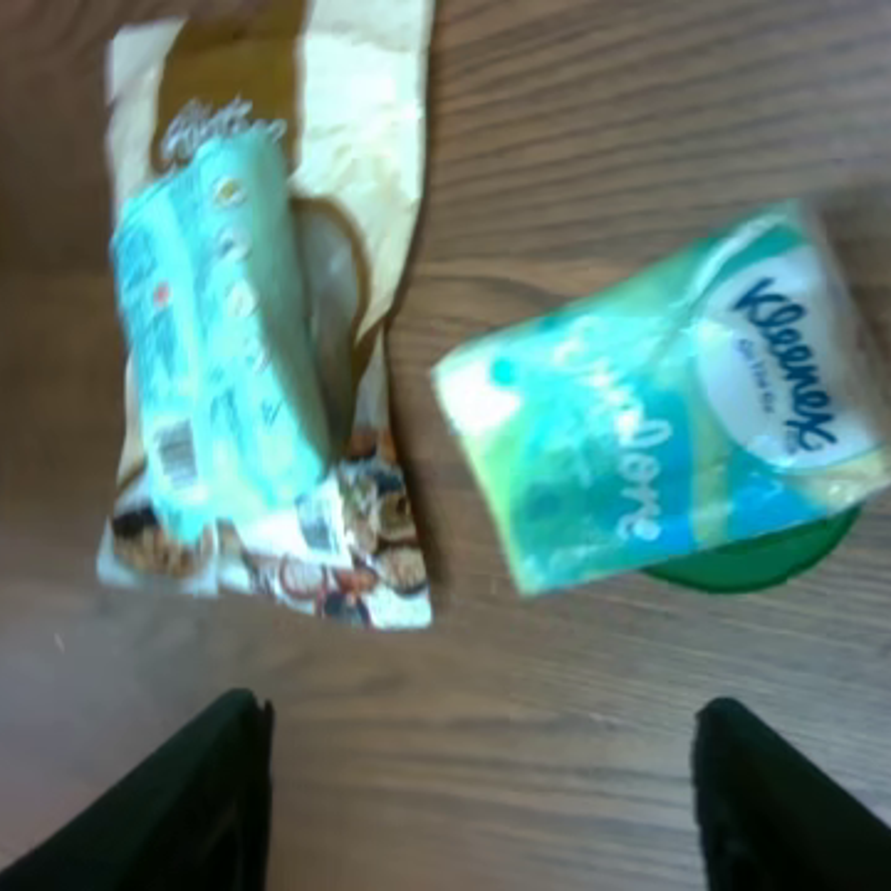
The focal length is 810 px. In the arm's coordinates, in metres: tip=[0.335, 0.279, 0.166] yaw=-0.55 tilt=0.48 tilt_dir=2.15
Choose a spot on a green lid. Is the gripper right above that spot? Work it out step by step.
Green lid: at (743, 568)
Spot straight below the gripper: (641, 564)
Error right in the picture ~ 0.015 m
Error up in the picture ~ -0.007 m
Picture right, in the arm's axes = (cos(yaw), sin(yaw)) = (cos(-0.55), sin(-0.55)) = (0.853, -0.523)
Picture up, in the arm's axes = (-sin(yaw), cos(yaw)) = (0.523, 0.853)
Move = error right * picture right + error up * picture up = 0.015 * (0.853, -0.523) + (-0.007) * (0.523, 0.853) = (0.009, -0.014) m
Goal = tip + move = (0.335, 0.279) + (0.009, -0.014) = (0.344, 0.265) m
Length of the move = sqrt(0.009**2 + (-0.014)**2) = 0.017 m
Lined up (within 0.02 m)? 0.017 < 0.02, so yes
